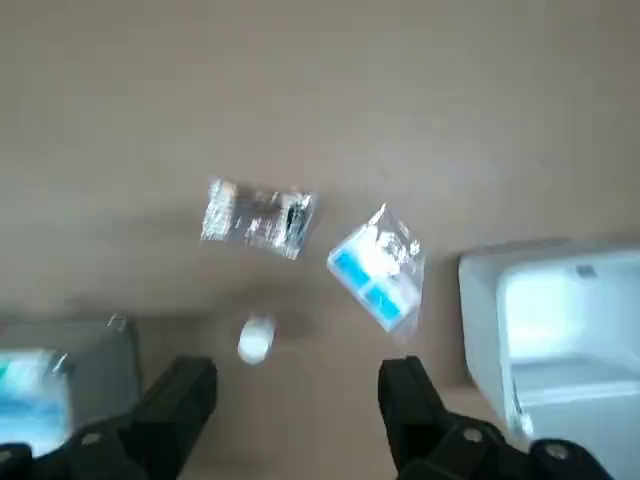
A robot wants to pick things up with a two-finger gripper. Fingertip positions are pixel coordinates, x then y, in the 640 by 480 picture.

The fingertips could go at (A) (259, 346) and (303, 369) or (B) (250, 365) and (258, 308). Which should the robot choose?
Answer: B

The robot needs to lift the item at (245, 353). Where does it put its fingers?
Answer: [[234, 325], [279, 348]]

